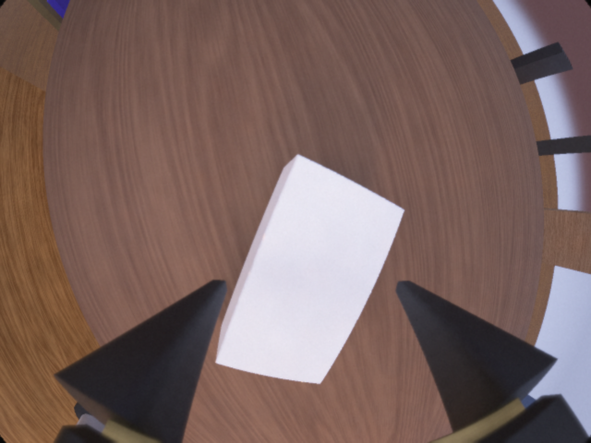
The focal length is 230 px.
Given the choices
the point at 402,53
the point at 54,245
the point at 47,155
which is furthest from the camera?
the point at 54,245

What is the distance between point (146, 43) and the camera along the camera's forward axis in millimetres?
132

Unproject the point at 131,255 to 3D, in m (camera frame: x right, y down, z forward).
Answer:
(-0.134, 0.027, 0.150)

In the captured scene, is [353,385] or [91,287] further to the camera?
[353,385]

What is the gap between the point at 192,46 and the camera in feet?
0.469

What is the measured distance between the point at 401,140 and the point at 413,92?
0.063m

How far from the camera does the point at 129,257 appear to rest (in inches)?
5.90

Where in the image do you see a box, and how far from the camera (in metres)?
(307, 274), 0.127 metres

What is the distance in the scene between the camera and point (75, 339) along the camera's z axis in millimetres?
283

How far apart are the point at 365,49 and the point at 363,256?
20.0 centimetres

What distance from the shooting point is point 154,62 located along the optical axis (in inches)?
5.40

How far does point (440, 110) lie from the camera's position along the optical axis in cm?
19.8

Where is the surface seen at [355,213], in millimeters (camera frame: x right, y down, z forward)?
(35, -5, 130)

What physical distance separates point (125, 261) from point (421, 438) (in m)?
0.625

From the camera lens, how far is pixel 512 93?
23.9cm

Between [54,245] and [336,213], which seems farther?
[54,245]

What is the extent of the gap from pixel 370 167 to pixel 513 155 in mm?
311

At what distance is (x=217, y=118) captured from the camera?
0.156 meters
